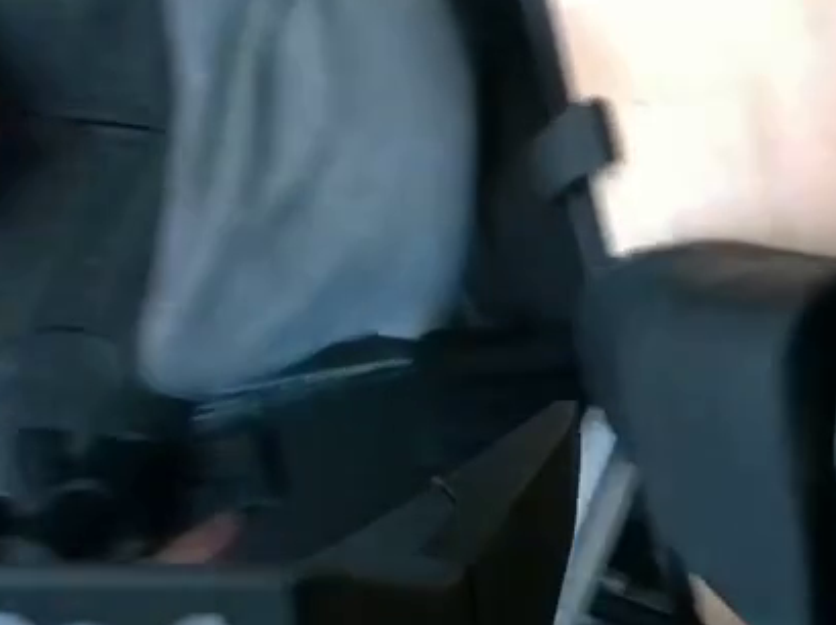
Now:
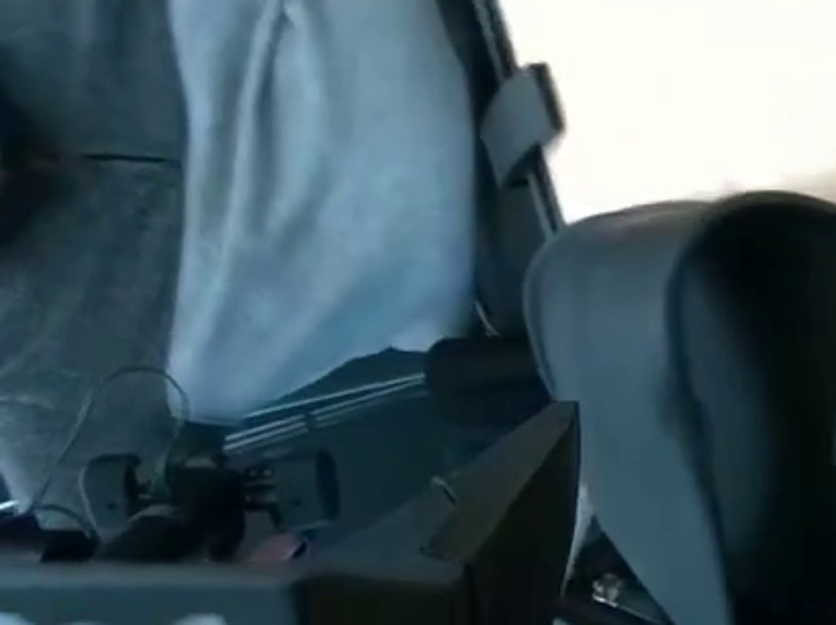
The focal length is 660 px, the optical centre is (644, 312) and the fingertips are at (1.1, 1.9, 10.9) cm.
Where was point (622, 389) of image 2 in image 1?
[718, 418]
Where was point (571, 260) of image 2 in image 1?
[666, 300]
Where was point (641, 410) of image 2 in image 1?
[741, 439]
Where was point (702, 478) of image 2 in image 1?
[803, 500]
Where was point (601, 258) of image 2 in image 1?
[705, 304]
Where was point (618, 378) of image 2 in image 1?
[710, 402]
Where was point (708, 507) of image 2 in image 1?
[806, 523]
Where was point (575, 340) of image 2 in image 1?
[661, 364]
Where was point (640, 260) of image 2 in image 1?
[748, 310]
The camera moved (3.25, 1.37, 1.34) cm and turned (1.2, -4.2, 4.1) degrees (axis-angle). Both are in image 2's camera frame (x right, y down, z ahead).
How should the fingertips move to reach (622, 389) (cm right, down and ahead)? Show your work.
Match in image 1: (718, 418)
Lens distortion: small
With the camera's turn undone = (718, 418) rotated by (-1.2, 4.2, -4.1) degrees = (776, 426)
Parallax in x = 776 - 622 = 154 px
Pixels from centre = 776 - 644 = 132 px
Depth = (focal length · move right - pixels from centre · move ahead) / parallax = (660 · 3.25 - 132 · 1.34) / 154 = (2145 - 176.88) / 154 = 1968.12 / 154 = 12.8 cm
Right of the camera = (x - centre x) · depth / focal length = (622 - 644) · 12.8 / 660 = -0.4 cm
Down from the camera = (y - centre y) · depth / focal length = (389 - 312) · 12.8 / 660 = 1.5 cm
Offset = (right, down, depth) - fingertips = (-0.4, 1.5, 12.8) - (1.1, 1.9, 10.9) = (-1.5, -0.4, 1.9) cm
Between the fingers? no
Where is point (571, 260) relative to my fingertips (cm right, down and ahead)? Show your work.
Match in image 1: (666, 300)
Lens distortion: small
With the camera's turn undone = (666, 300) rotated by (-1.2, 4.2, -4.1) degrees = (714, 311)
Parallax in x = 714 - 571 = 143 px
Pixels from centre = 714 - 644 = 70 px
Depth = (focal length · move right - pixels from centre · move ahead) / parallax = (660 · 3.25 - 70 · 1.34) / 143 = (2145 - 93.8) / 143 = 2051.2 / 143 = 14.3 cm
Right of the camera = (x - centre x) · depth / focal length = (571 - 644) · 14.3 / 660 = -1.6 cm
Down from the camera = (y - centre y) · depth / focal length = (260 - 312) · 14.3 / 660 = -1.1 cm
Offset = (right, down, depth) - fingertips = (-1.6, -1.1, 14.3) - (1.1, 1.9, 10.9) = (-2.7, -3.0, 3.4) cm
Between the fingers? no
